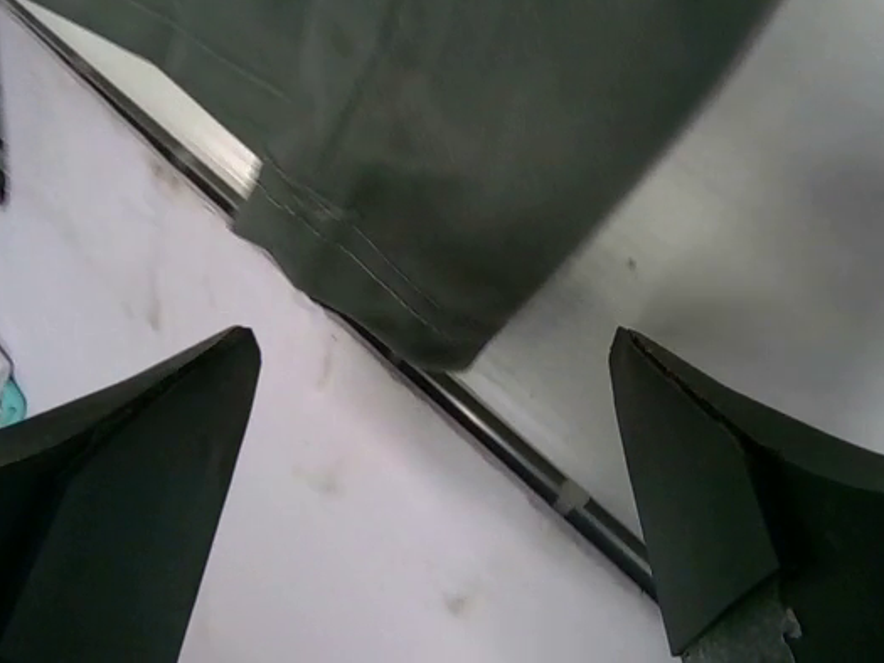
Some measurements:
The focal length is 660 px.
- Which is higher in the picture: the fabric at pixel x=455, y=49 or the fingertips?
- the fabric at pixel x=455, y=49
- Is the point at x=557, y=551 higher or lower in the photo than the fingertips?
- lower
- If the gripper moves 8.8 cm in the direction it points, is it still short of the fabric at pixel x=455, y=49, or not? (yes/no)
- no
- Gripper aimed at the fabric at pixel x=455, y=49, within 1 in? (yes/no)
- no
